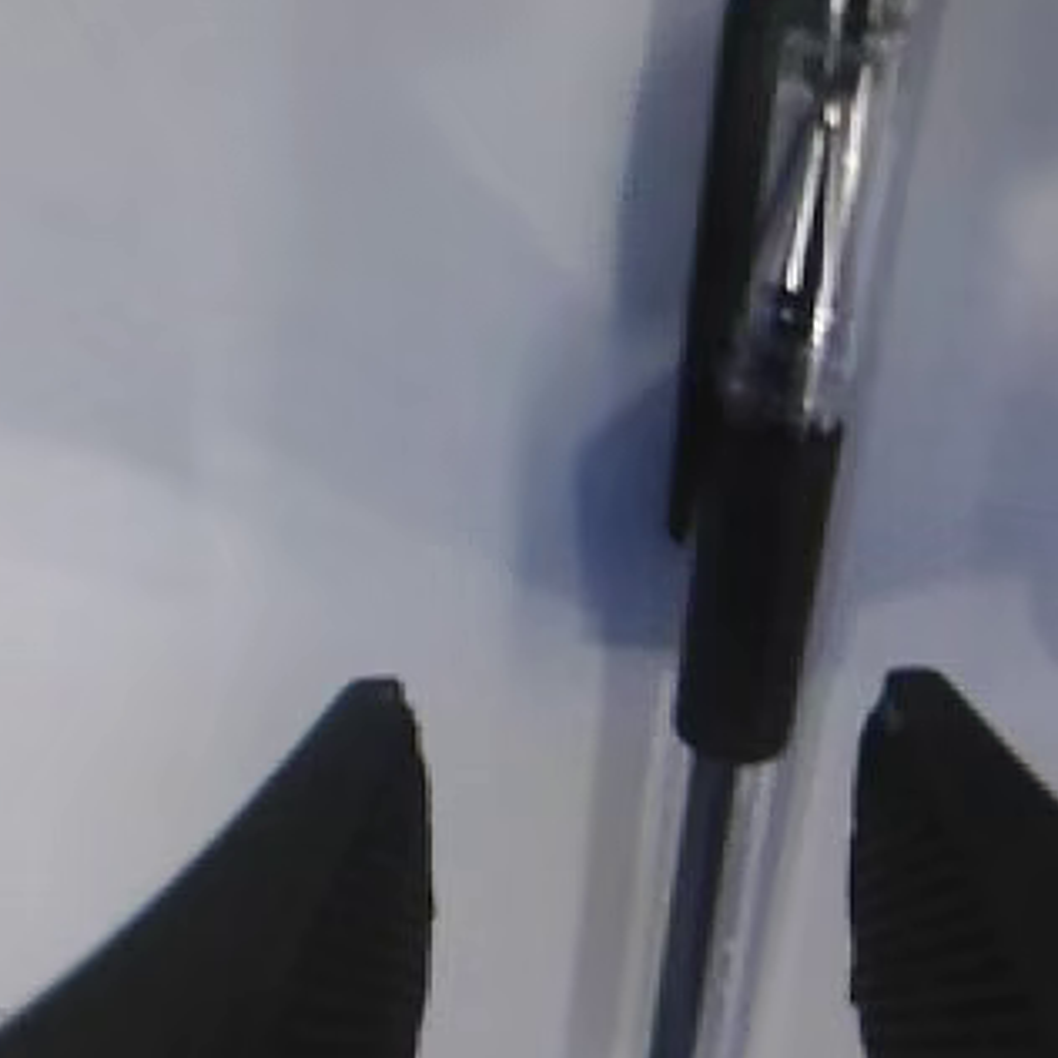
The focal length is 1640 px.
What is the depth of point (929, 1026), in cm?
9.7
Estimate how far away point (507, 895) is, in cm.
15.4
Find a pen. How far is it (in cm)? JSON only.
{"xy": [818, 15], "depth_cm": 11.1}
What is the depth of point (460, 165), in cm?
12.4
